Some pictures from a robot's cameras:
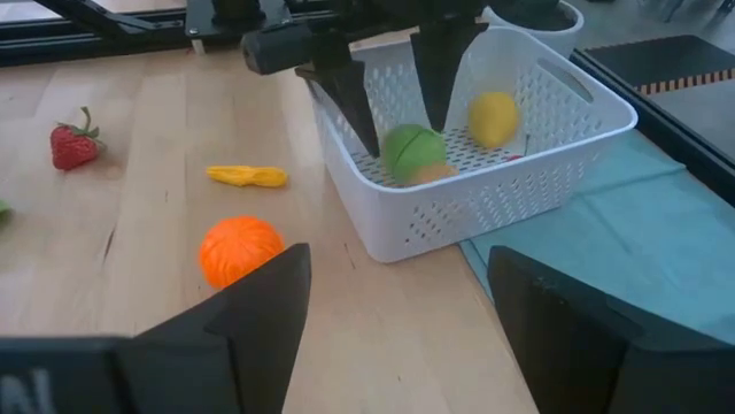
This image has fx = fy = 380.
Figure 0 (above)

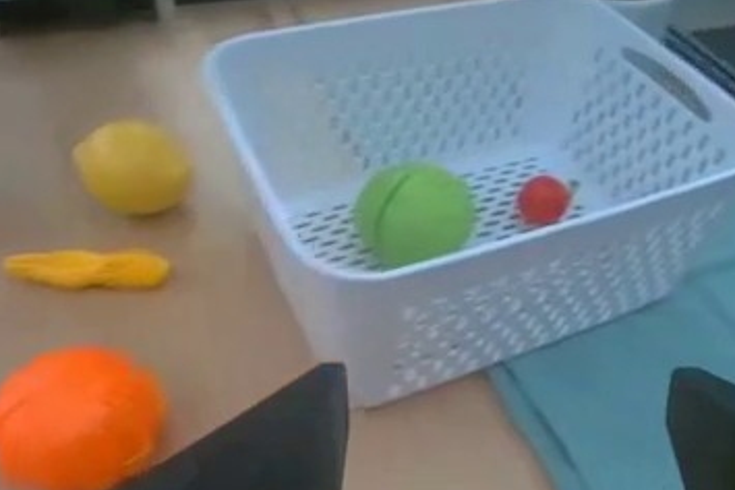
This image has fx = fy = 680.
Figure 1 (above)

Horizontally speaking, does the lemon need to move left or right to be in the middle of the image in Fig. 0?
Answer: left
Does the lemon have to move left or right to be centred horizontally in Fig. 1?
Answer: right
